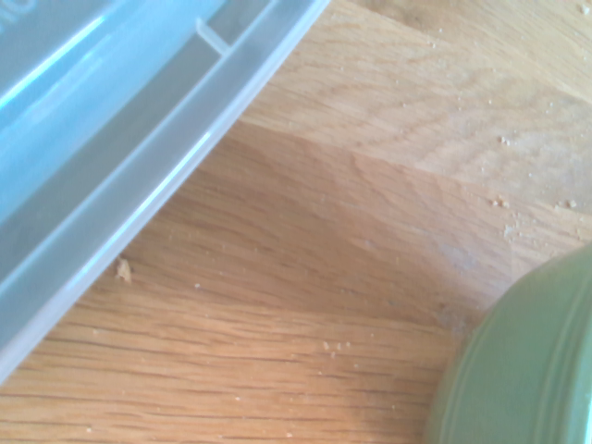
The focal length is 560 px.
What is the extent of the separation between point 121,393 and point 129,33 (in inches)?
3.39

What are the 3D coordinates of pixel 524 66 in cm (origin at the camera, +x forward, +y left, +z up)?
(22.4, -9.1, 6.3)

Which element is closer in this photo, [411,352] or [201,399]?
[201,399]

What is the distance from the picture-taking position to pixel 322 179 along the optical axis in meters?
0.166

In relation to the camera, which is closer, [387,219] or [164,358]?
[164,358]

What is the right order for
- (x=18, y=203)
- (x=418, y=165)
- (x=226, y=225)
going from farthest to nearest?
(x=418, y=165) → (x=226, y=225) → (x=18, y=203)

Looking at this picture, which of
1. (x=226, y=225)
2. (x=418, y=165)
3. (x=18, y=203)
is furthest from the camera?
(x=418, y=165)

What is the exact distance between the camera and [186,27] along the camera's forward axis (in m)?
0.148

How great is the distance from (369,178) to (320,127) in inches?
0.88

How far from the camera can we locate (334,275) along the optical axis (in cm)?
16.2

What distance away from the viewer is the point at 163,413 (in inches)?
5.20

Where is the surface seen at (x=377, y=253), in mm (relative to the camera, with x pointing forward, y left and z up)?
(172, -25, -9)

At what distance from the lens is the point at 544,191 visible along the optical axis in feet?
0.710

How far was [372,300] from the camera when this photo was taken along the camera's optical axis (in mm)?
168

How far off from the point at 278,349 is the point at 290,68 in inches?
3.21

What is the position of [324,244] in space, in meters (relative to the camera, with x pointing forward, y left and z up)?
(0.162, -0.008, -0.006)

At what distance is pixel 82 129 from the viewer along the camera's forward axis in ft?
0.427

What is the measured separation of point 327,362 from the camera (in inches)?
6.16

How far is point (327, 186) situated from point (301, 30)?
0.048m

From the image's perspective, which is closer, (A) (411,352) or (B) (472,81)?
(A) (411,352)

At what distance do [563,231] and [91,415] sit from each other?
0.590 feet

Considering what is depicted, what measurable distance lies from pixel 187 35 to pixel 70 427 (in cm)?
9.9

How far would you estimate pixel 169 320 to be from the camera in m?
0.136
